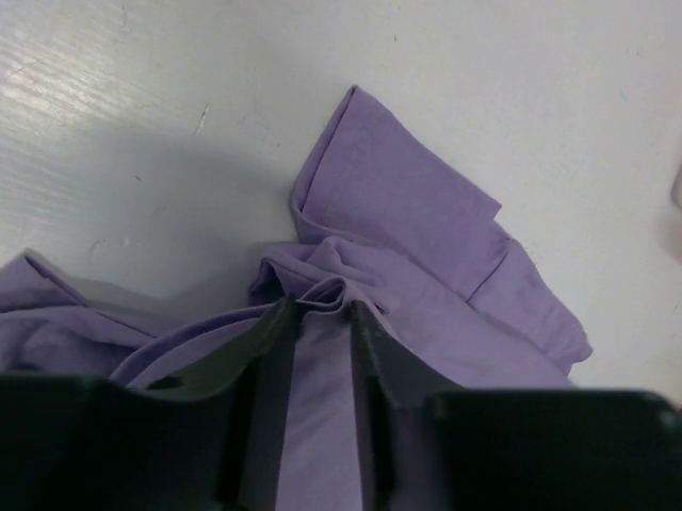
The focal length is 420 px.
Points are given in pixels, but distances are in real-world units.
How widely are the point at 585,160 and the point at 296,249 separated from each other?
0.24 metres

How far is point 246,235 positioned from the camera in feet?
0.63

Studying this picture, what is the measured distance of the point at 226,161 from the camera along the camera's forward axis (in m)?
0.18

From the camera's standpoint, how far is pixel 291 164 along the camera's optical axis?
0.20m

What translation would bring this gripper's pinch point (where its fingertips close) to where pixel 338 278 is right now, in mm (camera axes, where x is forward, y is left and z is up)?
(14, -5, 10)

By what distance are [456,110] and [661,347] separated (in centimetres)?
39.3

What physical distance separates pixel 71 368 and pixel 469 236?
210 mm

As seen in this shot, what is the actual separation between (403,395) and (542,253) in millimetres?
276

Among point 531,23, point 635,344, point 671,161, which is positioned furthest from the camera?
point 635,344

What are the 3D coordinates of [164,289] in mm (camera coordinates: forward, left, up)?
(180, 76, -13)

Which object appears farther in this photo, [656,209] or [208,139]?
[656,209]

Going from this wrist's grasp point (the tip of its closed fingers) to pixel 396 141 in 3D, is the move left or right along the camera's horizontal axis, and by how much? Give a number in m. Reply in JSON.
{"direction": "right", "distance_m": 0.036}

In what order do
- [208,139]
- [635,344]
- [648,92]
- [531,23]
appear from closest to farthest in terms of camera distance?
[208,139], [531,23], [648,92], [635,344]

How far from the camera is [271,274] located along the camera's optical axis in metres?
0.19

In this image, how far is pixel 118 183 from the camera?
6.39 inches

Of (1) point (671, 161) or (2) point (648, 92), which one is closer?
(2) point (648, 92)

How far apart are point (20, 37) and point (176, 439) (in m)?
0.15

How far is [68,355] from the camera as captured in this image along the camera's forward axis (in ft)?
0.51

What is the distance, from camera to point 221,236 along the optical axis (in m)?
0.19

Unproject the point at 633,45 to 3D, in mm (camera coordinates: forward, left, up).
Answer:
(301, -214, 155)

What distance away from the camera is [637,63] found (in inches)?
12.15

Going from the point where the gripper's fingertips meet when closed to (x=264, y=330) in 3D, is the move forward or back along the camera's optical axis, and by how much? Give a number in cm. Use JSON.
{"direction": "back", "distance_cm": 3.8}

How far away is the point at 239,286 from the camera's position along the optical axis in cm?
19.6

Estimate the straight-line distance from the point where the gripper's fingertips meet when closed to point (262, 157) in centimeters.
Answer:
7.9

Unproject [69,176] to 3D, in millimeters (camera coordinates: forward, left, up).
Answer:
(154, 100, 31)

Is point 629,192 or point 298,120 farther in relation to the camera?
point 629,192

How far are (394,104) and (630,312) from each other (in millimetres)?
331
